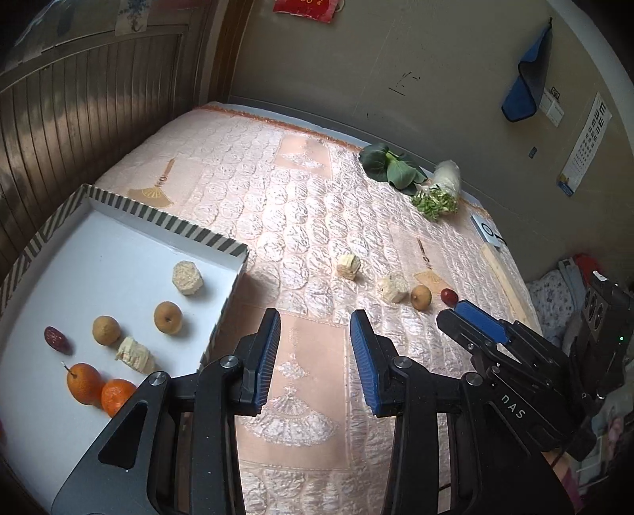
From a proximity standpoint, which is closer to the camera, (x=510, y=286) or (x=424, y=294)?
(x=424, y=294)

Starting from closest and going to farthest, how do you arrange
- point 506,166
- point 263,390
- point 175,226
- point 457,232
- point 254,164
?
point 263,390
point 175,226
point 254,164
point 457,232
point 506,166

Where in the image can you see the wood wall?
(60,102)

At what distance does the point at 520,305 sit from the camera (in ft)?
1.069

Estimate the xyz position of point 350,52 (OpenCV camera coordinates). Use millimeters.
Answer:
(98, -553, 474)

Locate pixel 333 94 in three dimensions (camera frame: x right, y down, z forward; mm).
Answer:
(56, -466, 577)

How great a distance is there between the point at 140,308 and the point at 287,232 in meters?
0.176

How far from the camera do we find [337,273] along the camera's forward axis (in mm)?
265

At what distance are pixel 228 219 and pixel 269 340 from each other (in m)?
0.200

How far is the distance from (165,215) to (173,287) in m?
0.066

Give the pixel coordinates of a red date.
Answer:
[56, 339]

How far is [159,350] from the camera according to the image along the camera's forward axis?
0.153 meters

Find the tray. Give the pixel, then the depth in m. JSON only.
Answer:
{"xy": [167, 223], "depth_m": 0.196}

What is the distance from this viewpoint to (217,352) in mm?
172

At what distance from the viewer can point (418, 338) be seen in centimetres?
24.1

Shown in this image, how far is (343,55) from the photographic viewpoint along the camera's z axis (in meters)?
0.483

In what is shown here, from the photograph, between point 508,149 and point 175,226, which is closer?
point 175,226

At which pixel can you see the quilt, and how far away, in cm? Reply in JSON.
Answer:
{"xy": [277, 221], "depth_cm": 28.3}

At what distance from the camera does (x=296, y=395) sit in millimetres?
170

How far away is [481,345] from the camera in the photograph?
0.124 meters

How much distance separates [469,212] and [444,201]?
0.183m
